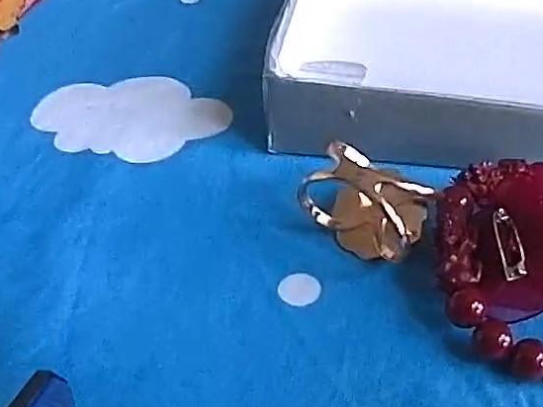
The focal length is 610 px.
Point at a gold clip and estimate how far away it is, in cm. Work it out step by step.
Position in the image: (377, 212)
Endpoints: (341, 246), (381, 169)
Apparent span = sqrt((381 - 341)**2 + (246 - 169)**2) = 87 px
Real span ~ 2.7 cm
Depth = focal length * real span / apparent span = 610 * 2.7 / 87 = 18.9 cm
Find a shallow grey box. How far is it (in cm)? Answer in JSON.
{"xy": [420, 52], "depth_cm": 27.9}
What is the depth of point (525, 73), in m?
0.271
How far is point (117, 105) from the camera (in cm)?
24.5
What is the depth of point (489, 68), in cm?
27.3
